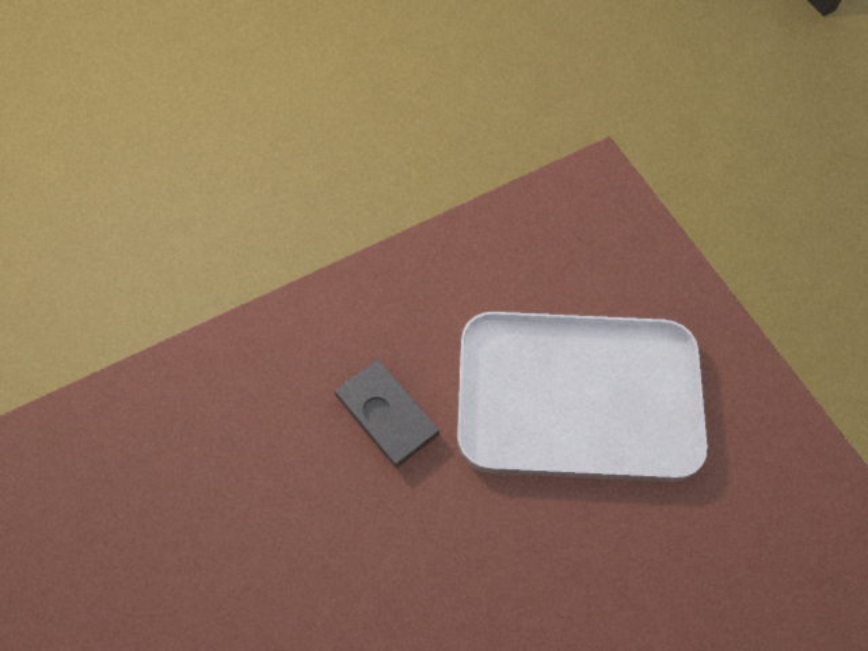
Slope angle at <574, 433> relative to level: 0°
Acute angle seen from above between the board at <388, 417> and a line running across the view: 50°
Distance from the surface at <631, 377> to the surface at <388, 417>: 22 centimeters
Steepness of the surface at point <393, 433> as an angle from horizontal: 0°
